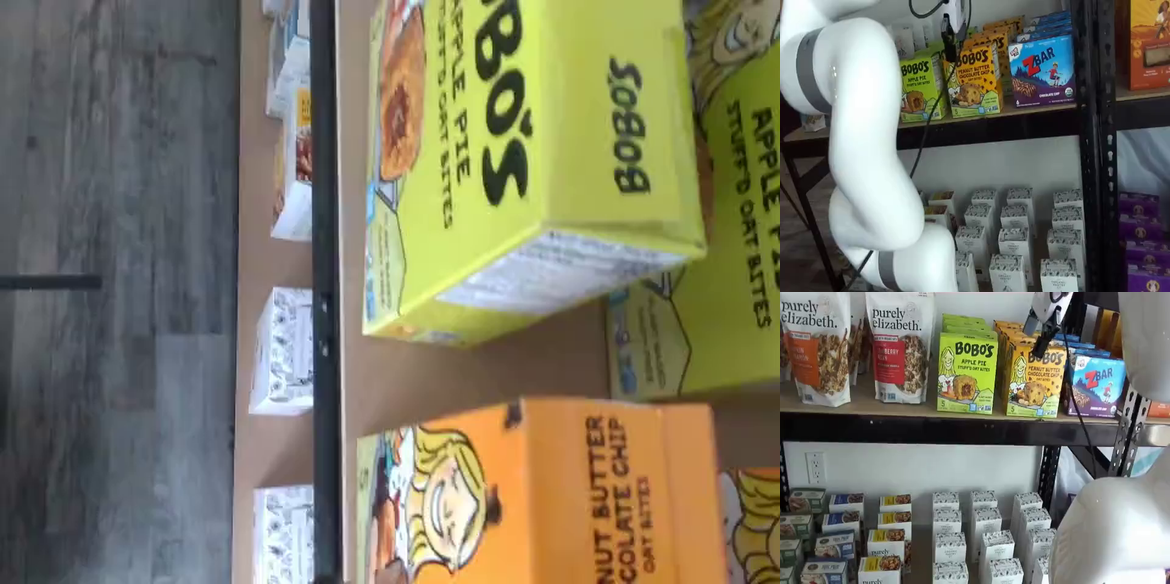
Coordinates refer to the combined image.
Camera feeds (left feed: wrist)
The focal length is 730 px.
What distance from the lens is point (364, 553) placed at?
10.62 inches

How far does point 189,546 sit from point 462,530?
33.00 inches

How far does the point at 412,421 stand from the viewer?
309 mm

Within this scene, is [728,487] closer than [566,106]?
No

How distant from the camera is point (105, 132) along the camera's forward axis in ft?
3.402

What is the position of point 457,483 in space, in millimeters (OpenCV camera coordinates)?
(15, 47, 193)

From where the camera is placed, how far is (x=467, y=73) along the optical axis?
0.737 ft

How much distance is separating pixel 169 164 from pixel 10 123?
0.213m

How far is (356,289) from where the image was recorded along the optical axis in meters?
0.317

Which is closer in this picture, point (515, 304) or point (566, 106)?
point (566, 106)

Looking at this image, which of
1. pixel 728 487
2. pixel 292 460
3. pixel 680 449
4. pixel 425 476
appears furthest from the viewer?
pixel 292 460

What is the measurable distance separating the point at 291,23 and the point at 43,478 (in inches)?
24.77

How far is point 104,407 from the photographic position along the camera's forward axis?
948mm

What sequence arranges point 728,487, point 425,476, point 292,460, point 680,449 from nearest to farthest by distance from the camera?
1. point 680,449
2. point 425,476
3. point 728,487
4. point 292,460

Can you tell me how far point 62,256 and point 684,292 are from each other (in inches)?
34.93

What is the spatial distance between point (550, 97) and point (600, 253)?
0.042 metres

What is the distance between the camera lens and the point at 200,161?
1.064 metres

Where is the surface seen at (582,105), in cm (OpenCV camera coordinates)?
(4.5, -5.0, 18.2)

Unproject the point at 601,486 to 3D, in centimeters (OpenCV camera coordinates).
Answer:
(4.5, 4.0, 16.4)

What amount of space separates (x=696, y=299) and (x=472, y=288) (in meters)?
0.111

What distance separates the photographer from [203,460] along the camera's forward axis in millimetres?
967

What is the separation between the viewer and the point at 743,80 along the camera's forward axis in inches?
10.76
